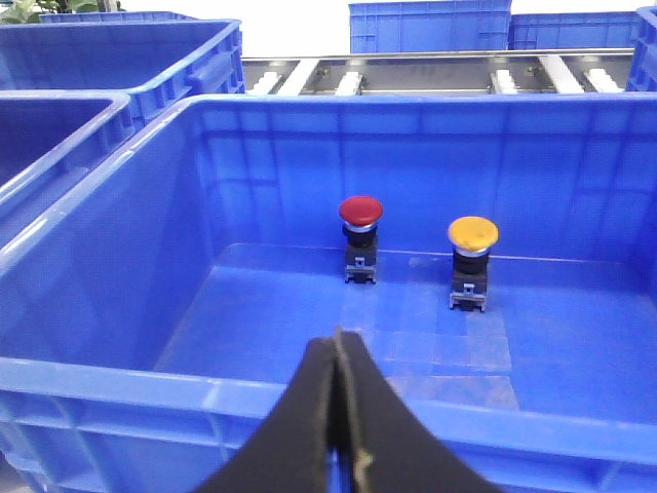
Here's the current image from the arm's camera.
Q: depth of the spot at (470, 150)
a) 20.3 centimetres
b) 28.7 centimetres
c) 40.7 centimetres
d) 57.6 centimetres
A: c
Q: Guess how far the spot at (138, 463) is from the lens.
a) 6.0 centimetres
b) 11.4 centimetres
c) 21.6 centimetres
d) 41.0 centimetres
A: c
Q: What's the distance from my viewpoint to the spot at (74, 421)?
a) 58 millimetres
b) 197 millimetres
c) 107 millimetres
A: b
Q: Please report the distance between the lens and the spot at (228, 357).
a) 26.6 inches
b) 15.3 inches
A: b
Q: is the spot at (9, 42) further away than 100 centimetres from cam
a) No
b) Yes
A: a
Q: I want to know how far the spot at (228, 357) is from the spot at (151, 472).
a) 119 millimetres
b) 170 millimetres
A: b
